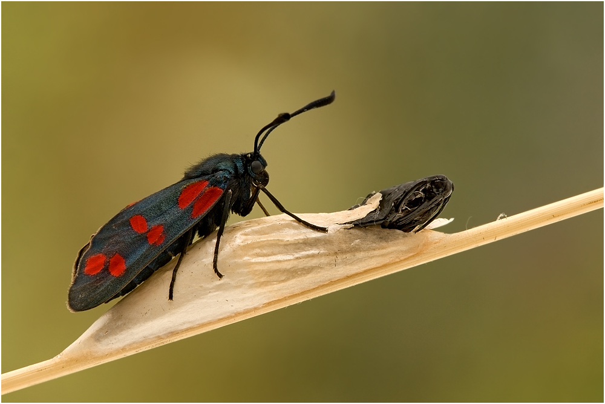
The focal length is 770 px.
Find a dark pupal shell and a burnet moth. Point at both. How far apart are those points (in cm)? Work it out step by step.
Dark pupal shell: pixel (409, 204), depth ≈ 6.2 cm
Burnet moth: pixel (174, 222), depth ≈ 6.4 cm
Gap across the image ≈ 1.9 cm
Depth gap = 6.4 - 6.2 = 0.2 cm
Distance = sqrt(gap across the image^2 + depth gap^2) = sqrt(1.9^2 + 0.2^2) = 1.9 cm
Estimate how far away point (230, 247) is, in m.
0.062
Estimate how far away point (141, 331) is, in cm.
6.1
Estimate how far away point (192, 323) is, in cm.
6.1
